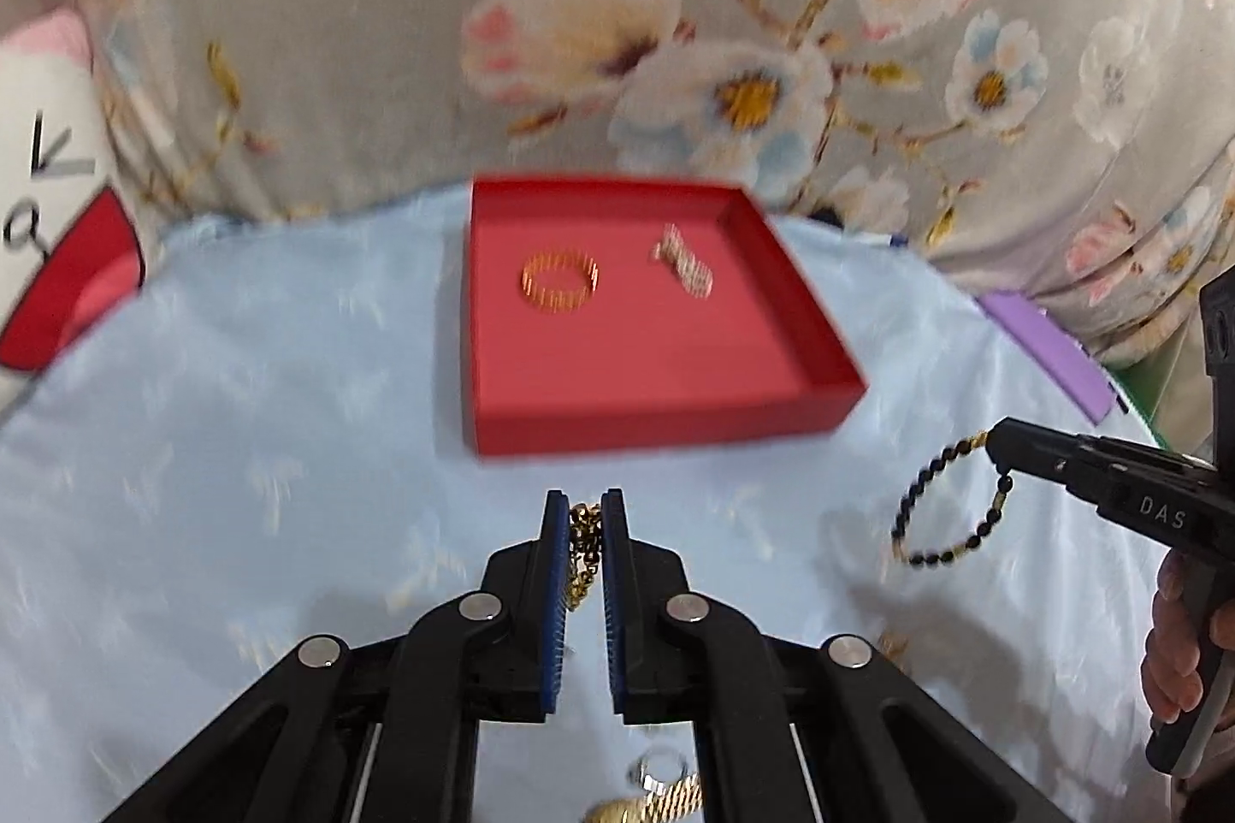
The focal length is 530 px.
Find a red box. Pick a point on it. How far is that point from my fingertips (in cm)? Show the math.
Where the fingertips would meet: at (582, 504), depth: about 13.1 cm
Red box: at (647, 363), depth: about 35.5 cm
Ahead = object depth - fingertip depth = 35.5 - 13.1 = 22.4 cm
Right of the fingertips: about 4.4 cm
Down from the fingertips: about -3.8 cm
Straight-line distance = sqrt(ahead^2 + right^2 + down^2) = sqrt(22.4^2 + 4.4^2 + (-3.8)^2) = 23.1 cm
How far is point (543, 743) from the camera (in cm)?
17.6
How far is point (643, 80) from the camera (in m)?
0.414
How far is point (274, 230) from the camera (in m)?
0.433
